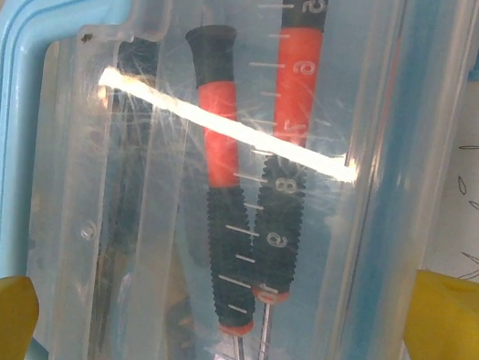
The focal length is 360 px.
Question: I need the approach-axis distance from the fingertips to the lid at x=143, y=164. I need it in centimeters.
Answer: 4.1 centimeters

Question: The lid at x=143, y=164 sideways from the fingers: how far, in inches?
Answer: Left by 0.9 inches

